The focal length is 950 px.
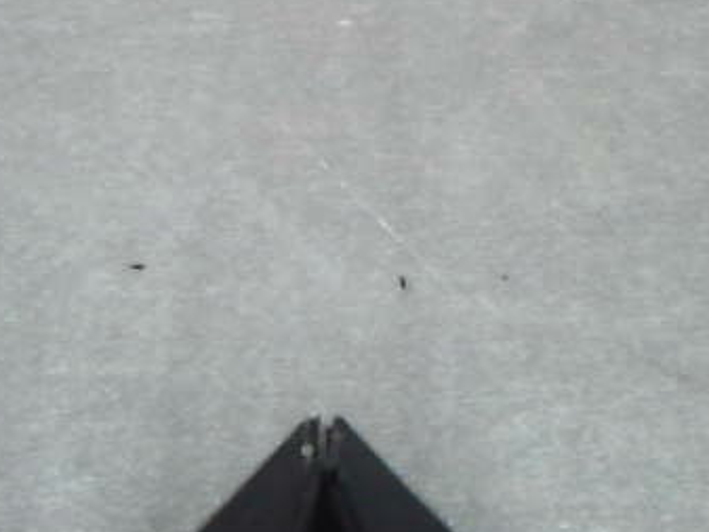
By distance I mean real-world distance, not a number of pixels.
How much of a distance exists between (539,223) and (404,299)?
0.174ft

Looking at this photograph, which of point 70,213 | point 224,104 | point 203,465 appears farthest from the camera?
point 224,104

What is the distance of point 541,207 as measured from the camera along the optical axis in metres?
0.290

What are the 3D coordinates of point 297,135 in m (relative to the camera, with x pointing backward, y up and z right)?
(-0.310, 0.043, -0.019)

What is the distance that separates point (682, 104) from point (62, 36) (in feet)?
0.725

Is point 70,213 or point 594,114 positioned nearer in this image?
point 70,213

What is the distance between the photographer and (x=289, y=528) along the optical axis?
98mm

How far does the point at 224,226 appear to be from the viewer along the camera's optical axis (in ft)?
0.908

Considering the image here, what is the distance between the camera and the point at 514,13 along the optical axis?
372 millimetres

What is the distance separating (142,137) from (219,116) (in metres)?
0.027

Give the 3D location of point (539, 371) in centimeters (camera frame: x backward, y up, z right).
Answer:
(-24.4, -2.7, 4.7)

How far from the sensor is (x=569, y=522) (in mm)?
214

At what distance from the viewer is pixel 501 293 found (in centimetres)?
26.4

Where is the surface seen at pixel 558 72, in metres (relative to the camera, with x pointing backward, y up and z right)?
(-0.344, 0.069, 0.073)

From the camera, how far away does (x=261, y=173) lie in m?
0.294

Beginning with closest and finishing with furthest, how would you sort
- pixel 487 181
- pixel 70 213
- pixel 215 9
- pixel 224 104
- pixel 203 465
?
pixel 203 465, pixel 70 213, pixel 487 181, pixel 224 104, pixel 215 9

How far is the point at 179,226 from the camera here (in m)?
0.276

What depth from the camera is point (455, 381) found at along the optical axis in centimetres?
24.0

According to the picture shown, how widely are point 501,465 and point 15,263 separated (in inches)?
5.54

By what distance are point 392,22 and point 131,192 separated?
13.3cm

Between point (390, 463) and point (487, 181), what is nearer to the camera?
point (390, 463)

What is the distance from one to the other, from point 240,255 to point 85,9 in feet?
0.483
